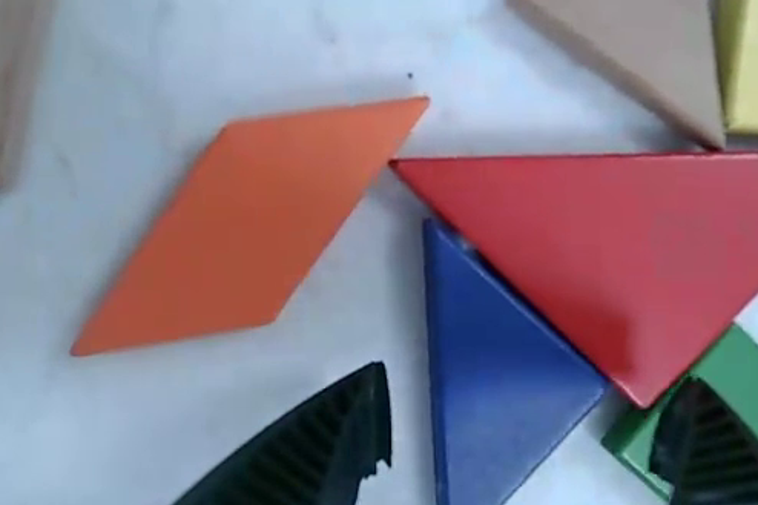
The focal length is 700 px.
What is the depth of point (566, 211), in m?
0.124
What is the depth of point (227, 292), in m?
0.120
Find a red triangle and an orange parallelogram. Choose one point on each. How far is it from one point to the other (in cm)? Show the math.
Red triangle: at (655, 246), depth ≈ 12.7 cm
Orange parallelogram: at (246, 224), depth ≈ 11.8 cm
Difference across the image ≈ 7.3 cm
Depth difference = 12.7 - 11.8 = 0.9 cm
Straight-line distance = √(difference across the image² + depth difference²) = √(7.3² + 0.9²) = 7.4 cm
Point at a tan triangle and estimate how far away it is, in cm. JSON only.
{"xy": [639, 31], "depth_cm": 11.9}
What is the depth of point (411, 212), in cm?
12.8
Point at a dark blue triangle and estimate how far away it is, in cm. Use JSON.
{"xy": [494, 375], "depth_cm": 13.0}
